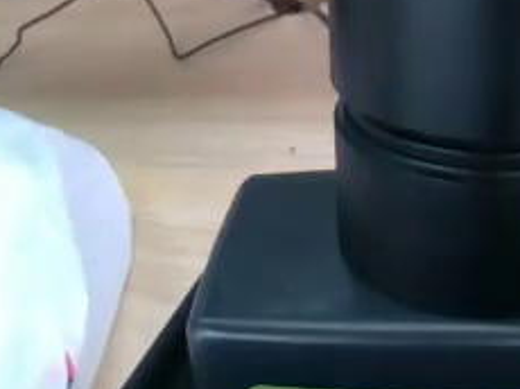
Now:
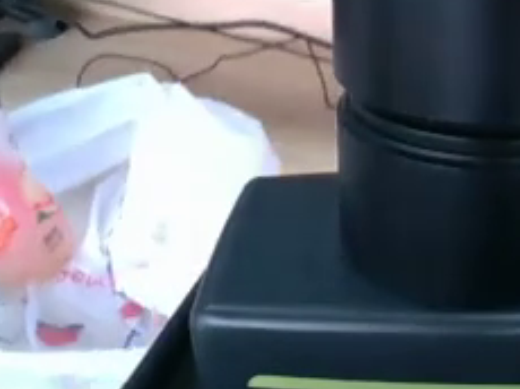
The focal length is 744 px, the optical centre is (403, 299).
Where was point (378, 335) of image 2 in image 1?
moved
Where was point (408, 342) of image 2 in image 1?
moved
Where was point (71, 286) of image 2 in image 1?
out of view
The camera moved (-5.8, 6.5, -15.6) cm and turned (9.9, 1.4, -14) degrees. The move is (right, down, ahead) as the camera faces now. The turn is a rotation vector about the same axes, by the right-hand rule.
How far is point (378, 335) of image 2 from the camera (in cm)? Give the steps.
Match in image 1: it moved, so can't triangulate
Estimated depth ≈ 8.2 cm
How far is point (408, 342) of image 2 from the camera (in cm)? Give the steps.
Match in image 1: it moved, so can't triangulate
Estimated depth ≈ 8.2 cm
